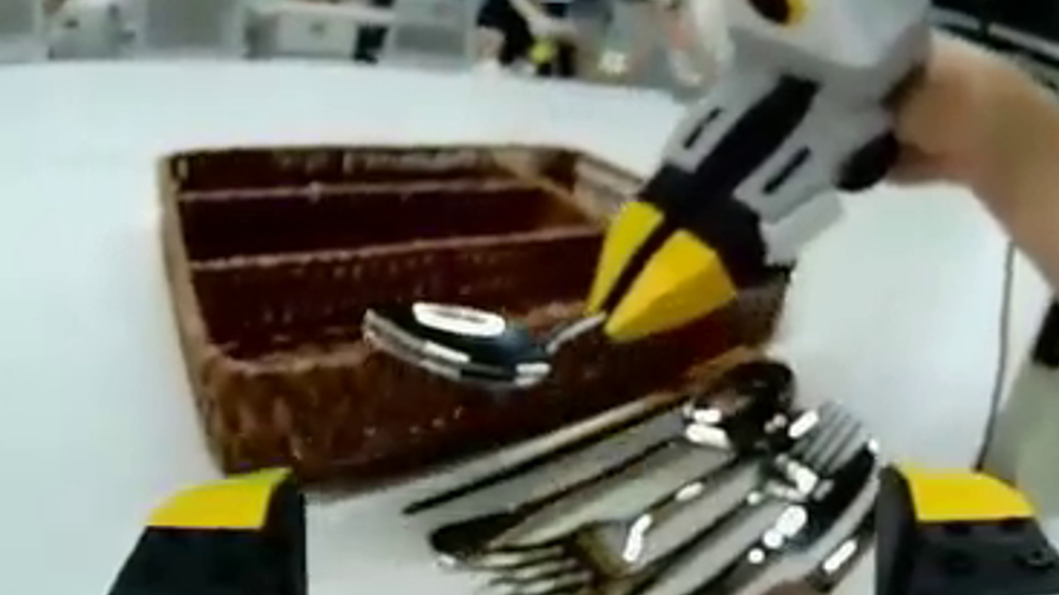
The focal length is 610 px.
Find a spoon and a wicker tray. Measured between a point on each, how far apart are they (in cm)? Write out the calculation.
Spoon: pixel (442, 339), depth ≈ 18.5 cm
Wicker tray: pixel (284, 238), depth ≈ 31.7 cm
Offset across the image ≈ 12.1 cm
Depth offset = 31.7 - 18.5 = 13.2 cm
Total distance = √(offset across the image² + depth offset²) = √(12.1² + 13.2²) = 17.9 cm
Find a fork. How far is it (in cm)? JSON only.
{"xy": [809, 475], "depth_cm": 24.3}
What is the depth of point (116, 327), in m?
0.233
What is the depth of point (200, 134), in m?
0.536
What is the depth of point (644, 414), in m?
0.270
